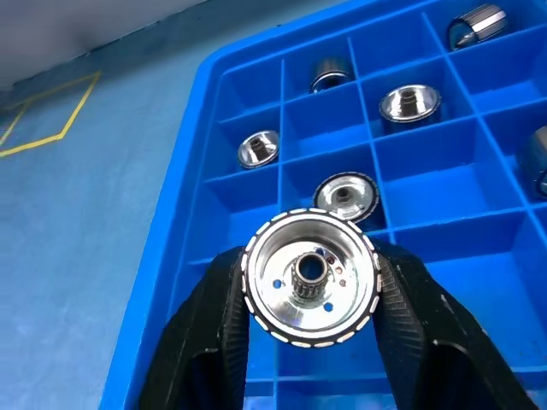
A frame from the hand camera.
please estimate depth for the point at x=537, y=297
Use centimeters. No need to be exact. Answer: About 13 cm
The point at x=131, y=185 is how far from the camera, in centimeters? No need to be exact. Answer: About 30 cm
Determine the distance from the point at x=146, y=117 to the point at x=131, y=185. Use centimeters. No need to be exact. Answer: About 10 cm
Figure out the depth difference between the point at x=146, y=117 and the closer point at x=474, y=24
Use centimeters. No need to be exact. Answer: About 18 cm
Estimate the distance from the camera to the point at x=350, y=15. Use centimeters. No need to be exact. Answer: About 20 cm
